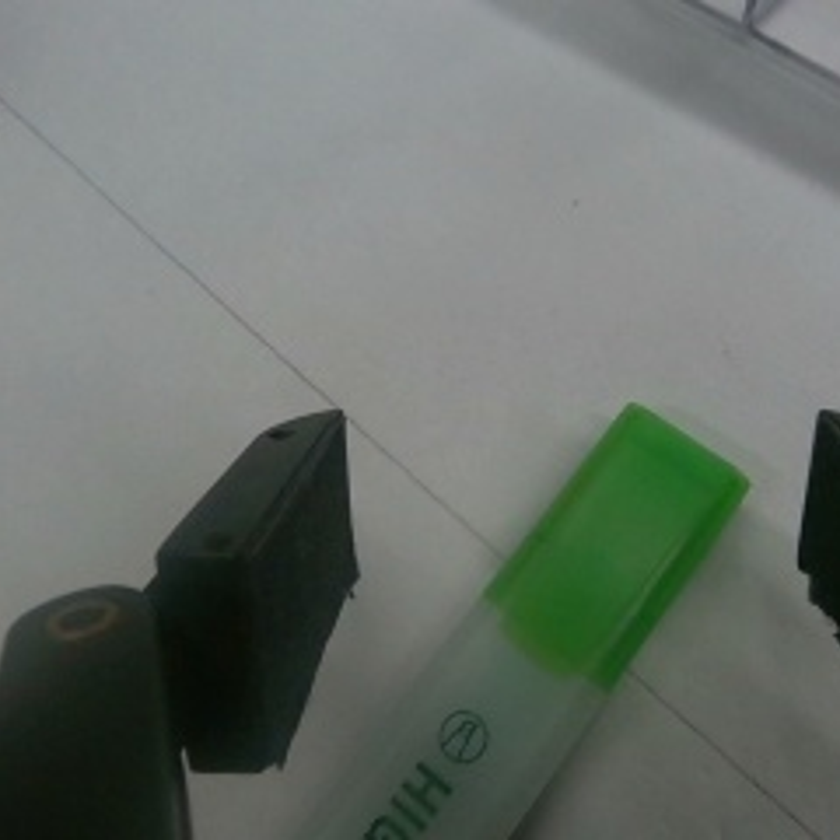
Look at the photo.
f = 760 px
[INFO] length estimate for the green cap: 40 mm.
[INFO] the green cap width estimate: 22 mm.
